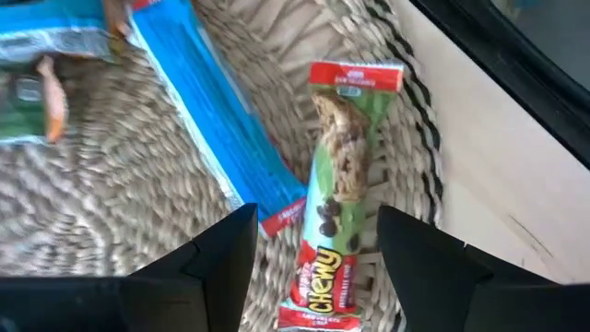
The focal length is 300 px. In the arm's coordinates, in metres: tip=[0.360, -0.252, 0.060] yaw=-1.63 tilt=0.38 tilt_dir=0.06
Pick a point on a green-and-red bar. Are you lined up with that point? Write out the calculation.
Green-and-red bar: pixel (334, 205)
Spot straight below the gripper: (322, 213)
Error right in the image ≈ 0.005 m
Error up in the image ≈ 0.004 m
Image right, in the arm's axes = (cos(yaw), sin(yaw)) = (cos(-1.63), sin(-1.63)) = (-0.059, -0.998)
Image up, in the arm's axes = (-sin(yaw), cos(yaw)) = (0.998, -0.059)
Move = error right × image right + error up × image up = 0.005 × (-0.059, -0.998) + 0.004 × (0.998, -0.059) = (0.004, -0.005) m
New position = tip + move = (0.360, -0.252) + (0.004, -0.005) = (0.364, -0.257) m
Distance to move = √(0.004² + (-0.005)²) = 0.006 m
Lined up (within 0.02 m)? 0.006 < 0.02, so yes
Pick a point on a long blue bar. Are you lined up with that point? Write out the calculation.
Long blue bar: pixel (205, 105)
Spot straight below the gripper: (322, 213)
Error right in the image ≈ -0.052 m
Error up in the image ≈ 0.049 m
Image right, in the arm's axes = (cos(yaw), sin(yaw)) = (cos(-1.63), sin(-1.63)) = (-0.059, -0.998)
Image up, in the arm's axes = (-sin(yaw), cos(yaw)) = (0.998, -0.059)
Move = error right × image right + error up × image up = -0.052 × (-0.059, -0.998) + 0.049 × (0.998, -0.059) = (0.052, 0.049) m
New position = tip + move = (0.360, -0.252) + (0.052, 0.049) = (0.412, -0.203) m
Distance to move = √(0.052² + 0.049²) = 0.071 m
Lined up (within 0.02 m)? 0.071 ≥ 0.02, so no
